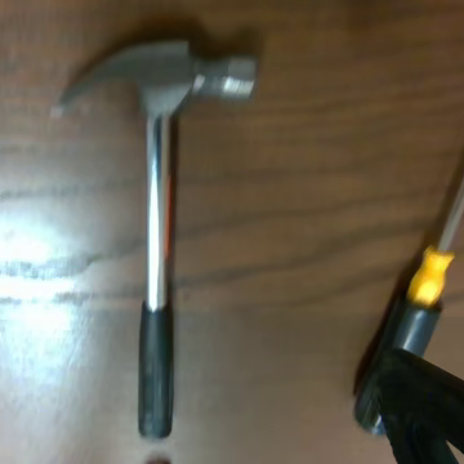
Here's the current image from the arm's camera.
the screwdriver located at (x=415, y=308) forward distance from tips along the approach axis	8 cm.
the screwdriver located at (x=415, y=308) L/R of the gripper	Right.
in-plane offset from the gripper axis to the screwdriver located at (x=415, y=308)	Right by 10 cm, down by 3 cm.
